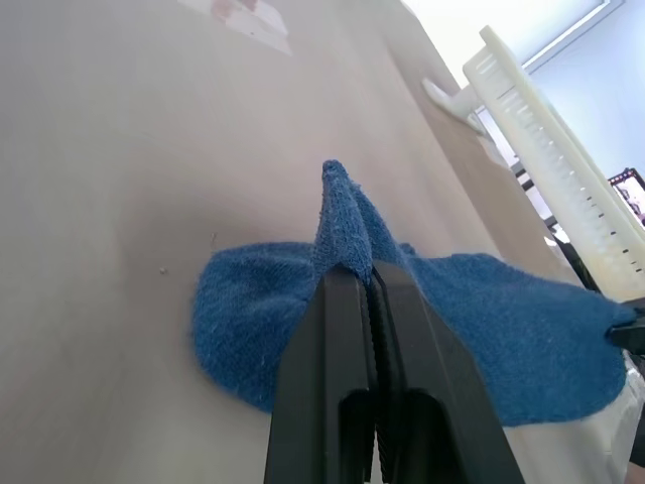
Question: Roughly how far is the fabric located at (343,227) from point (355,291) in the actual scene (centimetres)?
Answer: 2.2

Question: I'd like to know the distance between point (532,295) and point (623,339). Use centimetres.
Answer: 4.3

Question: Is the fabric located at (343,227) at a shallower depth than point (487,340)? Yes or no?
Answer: yes

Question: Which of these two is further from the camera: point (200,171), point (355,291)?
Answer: point (200,171)

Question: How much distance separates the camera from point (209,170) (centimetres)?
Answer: 17.1

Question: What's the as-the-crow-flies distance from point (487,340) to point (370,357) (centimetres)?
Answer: 11.2

